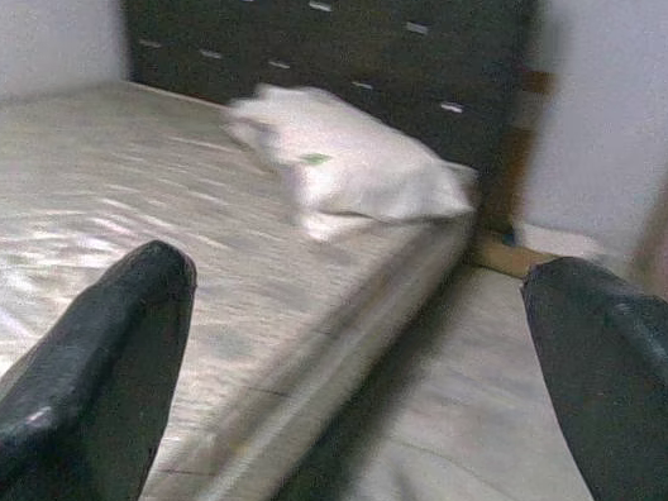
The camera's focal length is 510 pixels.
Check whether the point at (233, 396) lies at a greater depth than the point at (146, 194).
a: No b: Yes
a
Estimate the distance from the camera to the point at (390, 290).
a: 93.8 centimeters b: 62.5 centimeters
a
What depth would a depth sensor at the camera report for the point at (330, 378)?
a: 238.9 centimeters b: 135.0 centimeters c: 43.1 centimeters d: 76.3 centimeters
d
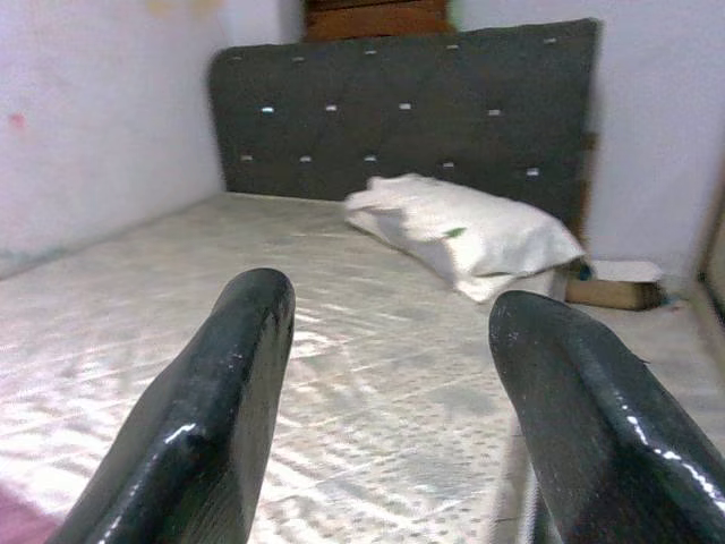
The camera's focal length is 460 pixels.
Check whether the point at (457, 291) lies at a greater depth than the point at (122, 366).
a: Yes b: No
a
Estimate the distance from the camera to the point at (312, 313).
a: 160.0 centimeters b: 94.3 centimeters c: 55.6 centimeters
b
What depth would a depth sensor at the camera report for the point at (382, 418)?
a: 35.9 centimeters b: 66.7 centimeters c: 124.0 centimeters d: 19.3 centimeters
b
